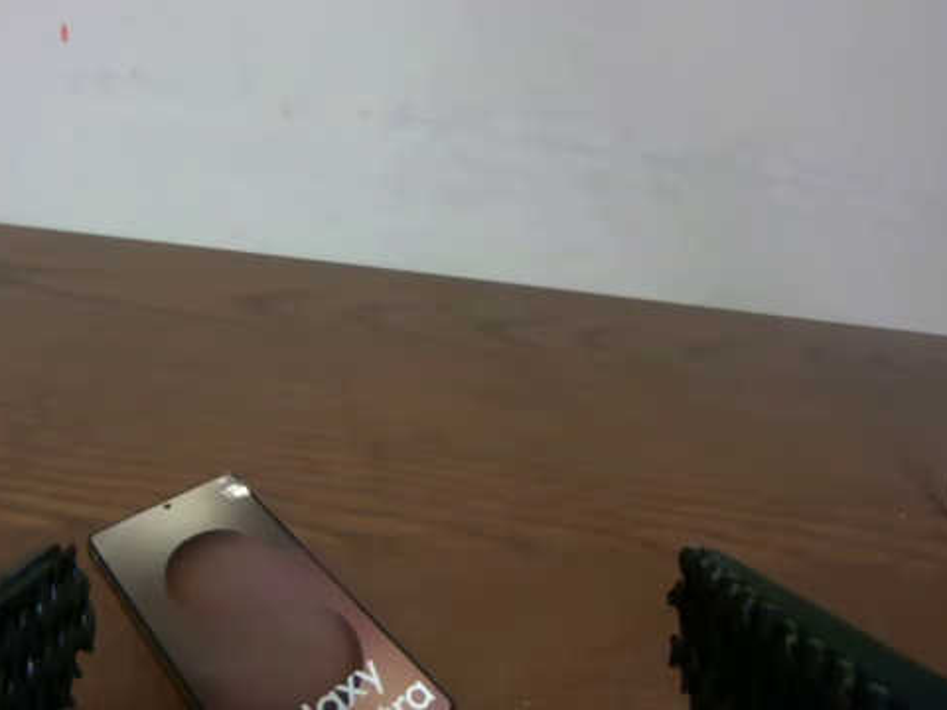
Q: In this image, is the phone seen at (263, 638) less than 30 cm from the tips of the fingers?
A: yes
